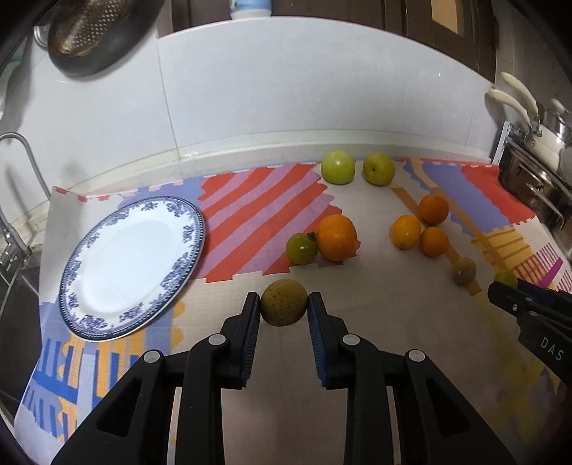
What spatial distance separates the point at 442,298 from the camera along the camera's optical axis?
6.41 inches

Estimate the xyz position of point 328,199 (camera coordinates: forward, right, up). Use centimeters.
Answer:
(27.2, 5.7, 5.6)

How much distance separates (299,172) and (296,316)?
0.811 feet

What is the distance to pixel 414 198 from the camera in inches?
10.84

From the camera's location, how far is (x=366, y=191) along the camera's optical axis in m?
0.28

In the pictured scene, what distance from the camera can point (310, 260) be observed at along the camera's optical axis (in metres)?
0.20

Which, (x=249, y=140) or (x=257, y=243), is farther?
(x=249, y=140)

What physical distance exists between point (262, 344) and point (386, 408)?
0.390 feet

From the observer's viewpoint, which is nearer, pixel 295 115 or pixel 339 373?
pixel 339 373

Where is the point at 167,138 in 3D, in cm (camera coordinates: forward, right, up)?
(27.4, -17.8, 15.9)

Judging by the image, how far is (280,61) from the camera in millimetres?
222

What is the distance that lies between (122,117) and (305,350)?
0.38 meters

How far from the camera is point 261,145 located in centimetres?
30.7

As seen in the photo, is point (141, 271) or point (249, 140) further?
point (249, 140)

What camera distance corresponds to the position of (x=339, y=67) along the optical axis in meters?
0.23

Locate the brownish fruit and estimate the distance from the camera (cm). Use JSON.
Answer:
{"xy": [283, 302], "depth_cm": 11.0}

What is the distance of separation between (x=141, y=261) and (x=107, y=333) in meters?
0.09

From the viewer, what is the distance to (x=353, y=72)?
0.785 feet
